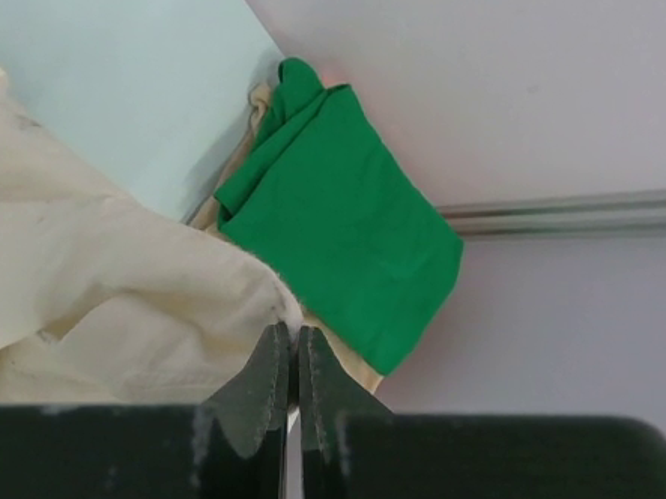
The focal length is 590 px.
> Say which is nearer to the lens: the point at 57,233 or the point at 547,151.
point at 57,233
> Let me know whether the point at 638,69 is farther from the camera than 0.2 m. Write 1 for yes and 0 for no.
1
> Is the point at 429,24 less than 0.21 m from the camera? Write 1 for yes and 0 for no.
0
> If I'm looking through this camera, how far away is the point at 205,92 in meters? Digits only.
0.497
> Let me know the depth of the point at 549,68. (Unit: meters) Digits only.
0.481
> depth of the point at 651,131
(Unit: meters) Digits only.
0.494
